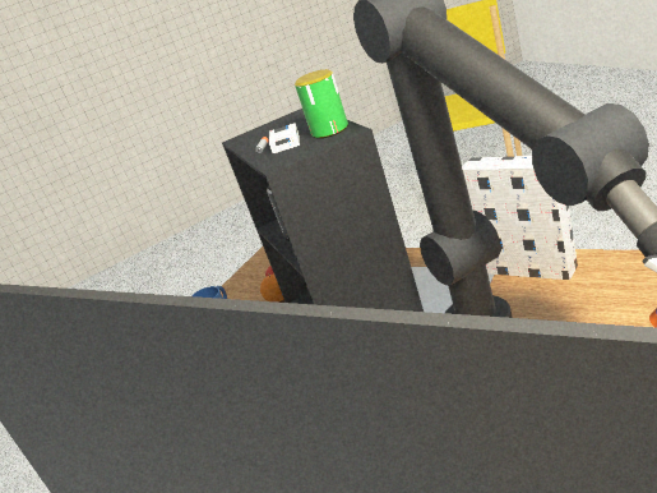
pixel 361,285 z-depth	1.4 metres
shallower of pixel 396,296 and pixel 271,298	pixel 396,296
the can at 322,104 z distance from camera	1.3 metres
